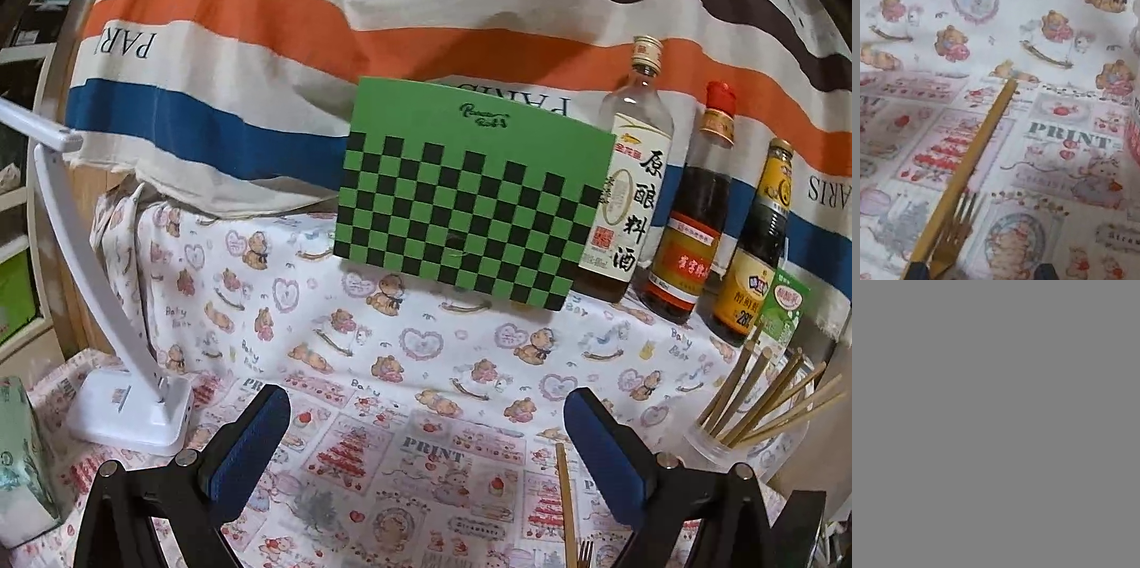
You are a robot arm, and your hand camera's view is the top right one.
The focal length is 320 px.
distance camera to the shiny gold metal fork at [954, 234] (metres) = 0.144
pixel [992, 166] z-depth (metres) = 0.178
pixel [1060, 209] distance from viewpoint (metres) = 0.154
